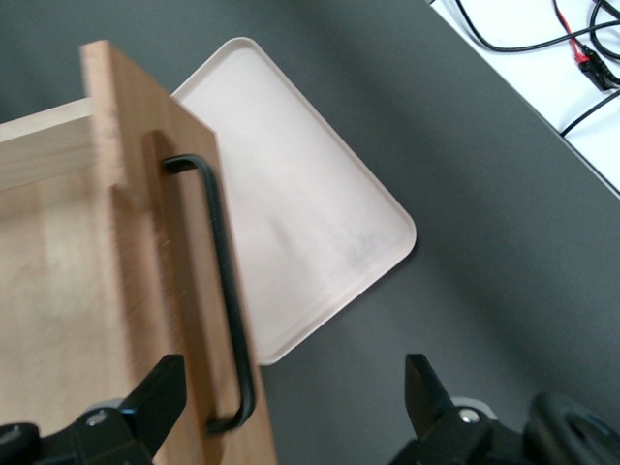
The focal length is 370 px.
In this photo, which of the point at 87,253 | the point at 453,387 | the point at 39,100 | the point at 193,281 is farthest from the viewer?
the point at 39,100

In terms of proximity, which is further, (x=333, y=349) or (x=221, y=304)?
(x=333, y=349)

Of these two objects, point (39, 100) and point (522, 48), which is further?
point (39, 100)

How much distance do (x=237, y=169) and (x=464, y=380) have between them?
388 millimetres

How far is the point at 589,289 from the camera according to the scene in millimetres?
409

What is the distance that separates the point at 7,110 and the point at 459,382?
2.587ft

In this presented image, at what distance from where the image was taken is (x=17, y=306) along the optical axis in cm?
31.3

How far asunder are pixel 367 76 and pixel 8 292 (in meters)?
0.45

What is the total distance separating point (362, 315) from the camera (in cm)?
46.0

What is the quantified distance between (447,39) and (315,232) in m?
0.29

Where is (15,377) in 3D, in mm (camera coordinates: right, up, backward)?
(-249, -120, -308)

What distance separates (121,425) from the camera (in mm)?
95

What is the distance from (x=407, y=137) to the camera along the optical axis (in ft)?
1.52

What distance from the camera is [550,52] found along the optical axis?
442 mm

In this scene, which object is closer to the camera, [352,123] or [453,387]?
[453,387]

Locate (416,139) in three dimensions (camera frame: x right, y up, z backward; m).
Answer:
(0.126, 0.115, -0.461)

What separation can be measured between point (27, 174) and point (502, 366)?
0.51m

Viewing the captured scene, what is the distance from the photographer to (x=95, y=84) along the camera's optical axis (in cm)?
21.3

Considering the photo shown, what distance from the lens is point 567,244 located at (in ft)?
1.37

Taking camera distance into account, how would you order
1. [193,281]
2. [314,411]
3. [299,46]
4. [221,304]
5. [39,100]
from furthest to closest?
[39,100] > [299,46] > [314,411] > [221,304] > [193,281]

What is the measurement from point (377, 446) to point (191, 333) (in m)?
0.34

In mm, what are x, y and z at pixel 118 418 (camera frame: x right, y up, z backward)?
(-52, -50, -98)

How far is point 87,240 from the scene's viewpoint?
305mm
